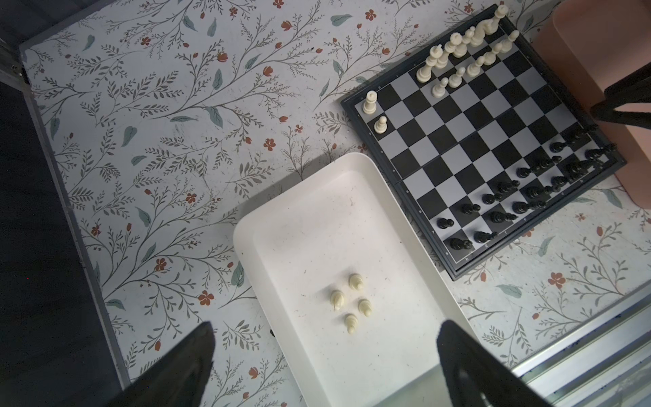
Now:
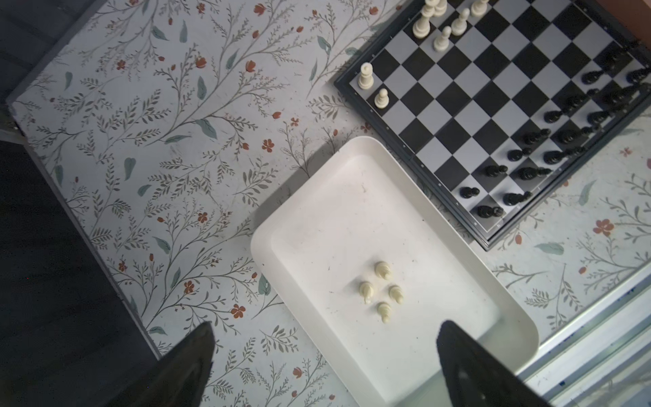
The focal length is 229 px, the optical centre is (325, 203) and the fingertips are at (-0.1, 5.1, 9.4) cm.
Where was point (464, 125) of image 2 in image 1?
[448, 164]
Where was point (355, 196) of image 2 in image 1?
[342, 207]
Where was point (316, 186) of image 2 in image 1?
[308, 191]
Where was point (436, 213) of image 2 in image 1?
[414, 238]
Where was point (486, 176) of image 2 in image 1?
[461, 212]
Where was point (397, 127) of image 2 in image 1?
[390, 153]
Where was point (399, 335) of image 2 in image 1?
[361, 350]
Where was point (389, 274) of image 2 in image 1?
[362, 286]
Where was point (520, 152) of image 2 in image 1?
[493, 197]
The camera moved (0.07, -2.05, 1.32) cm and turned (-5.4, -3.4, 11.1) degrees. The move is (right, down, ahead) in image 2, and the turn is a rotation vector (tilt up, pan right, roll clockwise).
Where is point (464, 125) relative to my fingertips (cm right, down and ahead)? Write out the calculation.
Match in image 1: (448, 164)
Lens distortion: small, but non-square pixels can throw off triangulation
Depth: about 25.3 cm
Right of the camera: about 15.3 cm
Down from the camera: about -8.1 cm
From the fingertips = (right, down, depth) - fingertips = (15.3, -8.1, 25.3) - (-0.1, 5.1, 9.4) = (15.4, -13.2, 15.9) cm
Between the fingers? no
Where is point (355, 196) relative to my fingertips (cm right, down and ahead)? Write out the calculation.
Match in image 1: (342, 207)
Lens distortion: small
Without the rotation = (342, 207) rotated by (5.4, 3.4, -11.1) degrees = (354, 181)
Shift in y = 181 - 196 = -15 px
Pixels from centre = 181 - 203 = -22 px
Depth = (focal length * move down - pixels from centre * move ahead) / shift = (229 * (-2.05) - (-22) * 1.32) / (-15) = (-469.45 - (-29.04)) / (-15) = -440.41 / (-15) = 29.4 cm
Right of the camera = (x - centre x) * depth / focal length = (355 - 325) * 29.4 / 229 = 3.9 cm
Down from the camera = (y - centre y) * depth / focal length = (196 - 203) * 29.4 / 229 = -0.9 cm
From the fingertips = (right, down, depth) - fingertips = (3.9, -0.9, 29.4) - (-0.1, 5.1, 9.4) = (4.0, -6.0, 20.0) cm
Between the fingers? no
